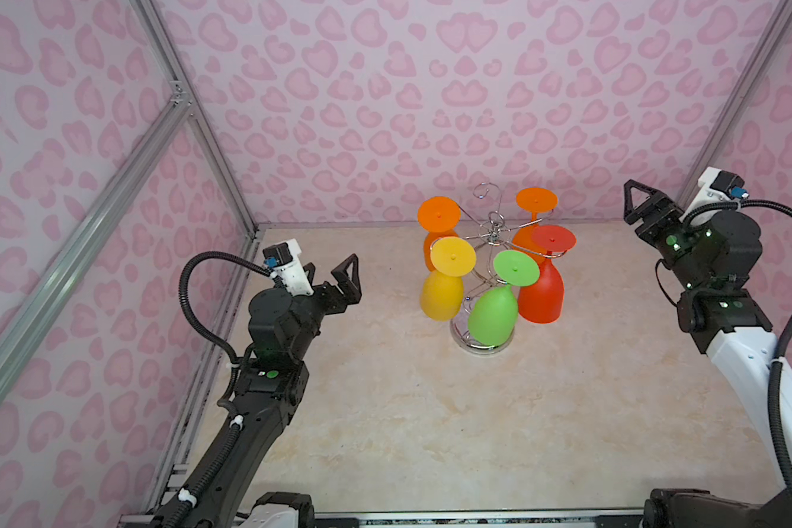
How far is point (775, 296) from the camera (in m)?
0.914
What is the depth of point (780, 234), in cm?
89.8
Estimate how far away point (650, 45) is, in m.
0.903
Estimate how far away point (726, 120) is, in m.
0.997
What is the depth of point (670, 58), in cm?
92.0
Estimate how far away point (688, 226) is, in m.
0.626
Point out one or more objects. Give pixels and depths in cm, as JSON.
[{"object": "red plastic wine glass", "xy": [545, 299], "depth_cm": 81.5}, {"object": "green plastic wine glass", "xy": [515, 270], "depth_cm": 70.1}, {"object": "yellow plastic wine glass", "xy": [443, 285], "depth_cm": 79.7}]
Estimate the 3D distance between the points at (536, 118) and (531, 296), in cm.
45.4
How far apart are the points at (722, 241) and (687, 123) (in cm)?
61.2
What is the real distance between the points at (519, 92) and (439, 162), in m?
0.256
